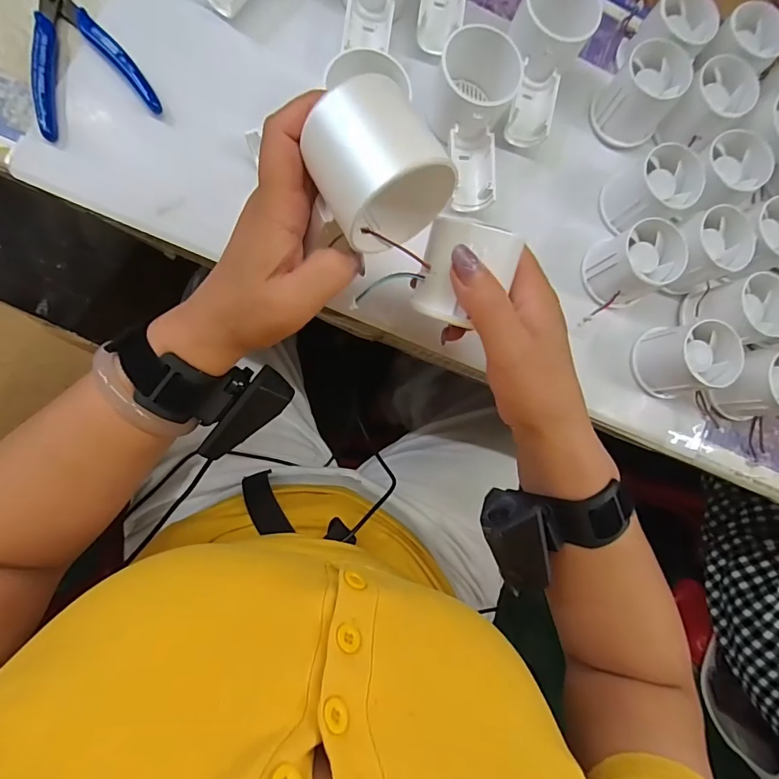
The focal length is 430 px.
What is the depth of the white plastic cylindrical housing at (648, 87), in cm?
35.3
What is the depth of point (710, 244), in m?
0.32
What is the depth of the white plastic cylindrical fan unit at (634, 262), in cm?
34.1
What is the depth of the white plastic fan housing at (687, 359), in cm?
33.8
